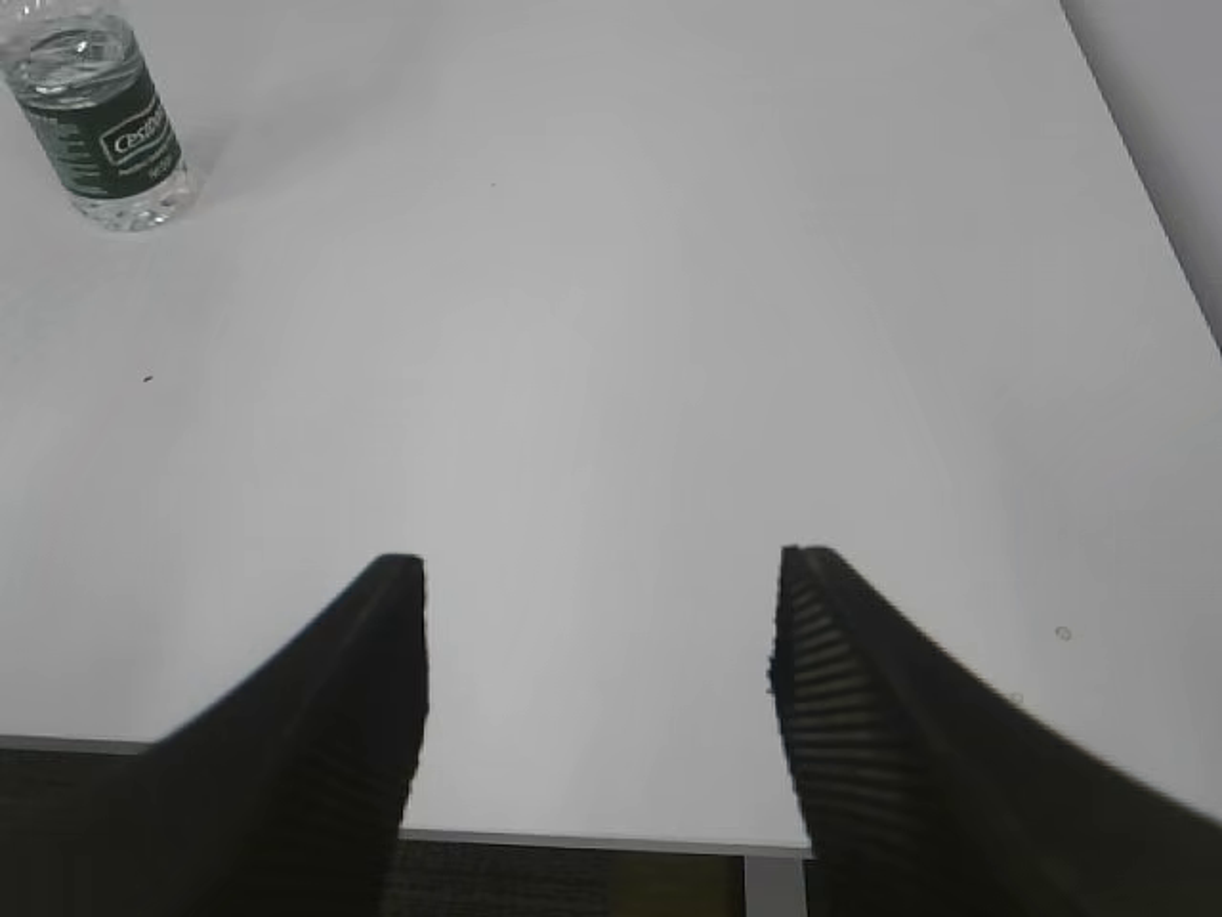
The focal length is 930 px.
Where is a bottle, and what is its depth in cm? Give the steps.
Pixel: (105, 117)
Edge pixels: (35, 133), (152, 81)
Apparent size = √((152 − 35)² + (133 − 81)²) = 128 px
Actual size ≈ 5.9 cm
Distance from the camera = focal length × actual size ÷ apparent size = 930 × 5.9 ÷ 128 = 42.9 cm
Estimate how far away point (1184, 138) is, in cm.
57.4
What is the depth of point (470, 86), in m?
0.613
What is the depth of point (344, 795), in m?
0.087
